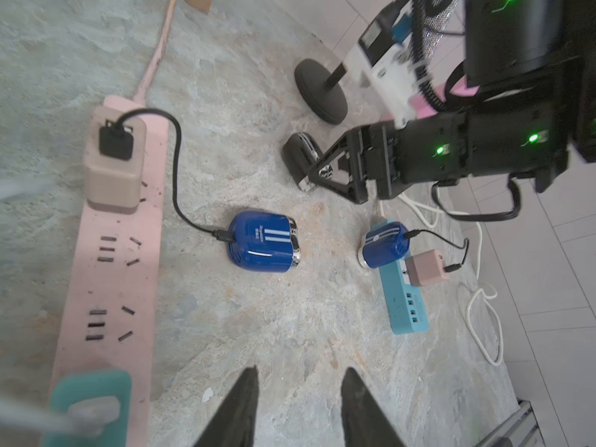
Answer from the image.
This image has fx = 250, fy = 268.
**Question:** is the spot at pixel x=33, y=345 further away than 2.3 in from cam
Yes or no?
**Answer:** yes

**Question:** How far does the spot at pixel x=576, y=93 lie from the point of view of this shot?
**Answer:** That's 6.8 in.

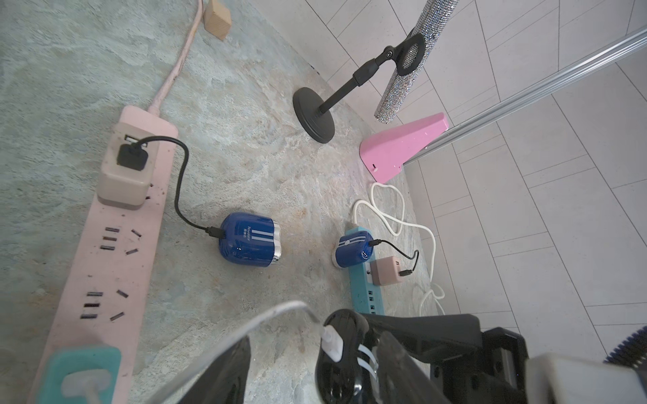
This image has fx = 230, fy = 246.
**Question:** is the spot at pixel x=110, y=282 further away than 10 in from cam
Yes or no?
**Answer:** no

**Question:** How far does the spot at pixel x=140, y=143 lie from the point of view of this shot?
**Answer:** That's 5.3 in.

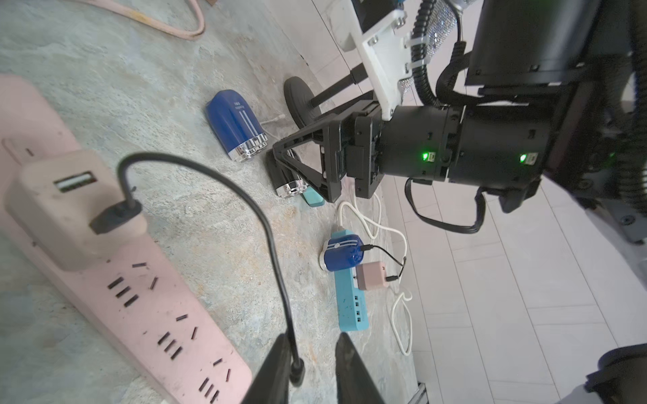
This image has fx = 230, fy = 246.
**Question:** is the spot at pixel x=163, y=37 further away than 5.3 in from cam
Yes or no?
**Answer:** yes

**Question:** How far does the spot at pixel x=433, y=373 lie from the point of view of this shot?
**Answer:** That's 27.6 in.

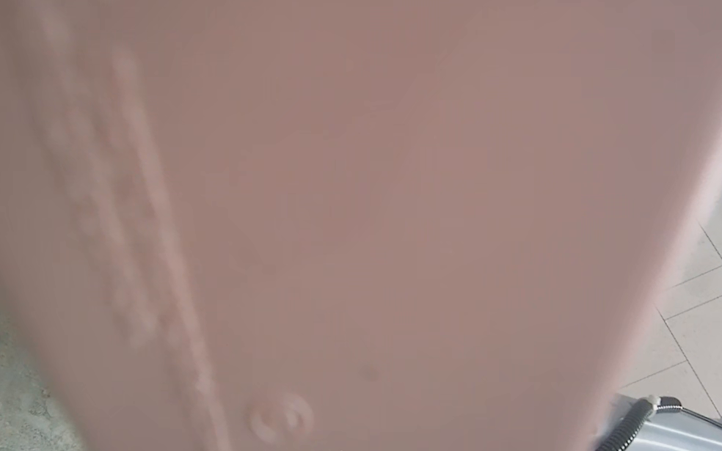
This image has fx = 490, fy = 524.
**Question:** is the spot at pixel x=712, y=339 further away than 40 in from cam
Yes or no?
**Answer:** no

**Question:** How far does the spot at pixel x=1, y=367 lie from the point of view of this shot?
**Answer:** That's 10.7 in.

